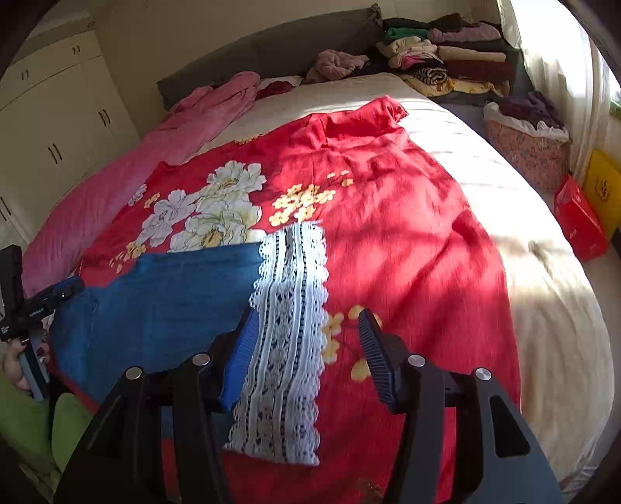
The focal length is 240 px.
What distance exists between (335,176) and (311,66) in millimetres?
1767

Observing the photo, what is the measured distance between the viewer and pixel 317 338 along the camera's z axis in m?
0.165

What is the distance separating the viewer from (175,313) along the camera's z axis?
0.224 metres

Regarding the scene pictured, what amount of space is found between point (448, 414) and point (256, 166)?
0.468 m

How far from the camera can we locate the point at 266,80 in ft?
4.771

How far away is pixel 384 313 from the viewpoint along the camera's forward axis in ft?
0.576

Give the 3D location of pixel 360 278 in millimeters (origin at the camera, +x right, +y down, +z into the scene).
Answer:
(45, 21, 200)

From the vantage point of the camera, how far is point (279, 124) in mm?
705

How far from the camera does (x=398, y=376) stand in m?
0.070

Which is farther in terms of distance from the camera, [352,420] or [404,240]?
[404,240]

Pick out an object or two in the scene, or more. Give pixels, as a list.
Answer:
- lace hem (288, 310)
- bed (543, 310)

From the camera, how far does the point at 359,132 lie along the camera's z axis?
16.35 inches

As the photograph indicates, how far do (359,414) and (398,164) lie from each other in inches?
11.54

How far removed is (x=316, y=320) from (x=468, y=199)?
0.754 feet

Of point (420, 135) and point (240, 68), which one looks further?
point (240, 68)

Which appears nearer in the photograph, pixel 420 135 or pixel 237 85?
pixel 420 135

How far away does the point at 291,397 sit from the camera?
0.134 meters

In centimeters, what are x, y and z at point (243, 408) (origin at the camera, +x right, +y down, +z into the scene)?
(-4.9, 11.5, 14.8)
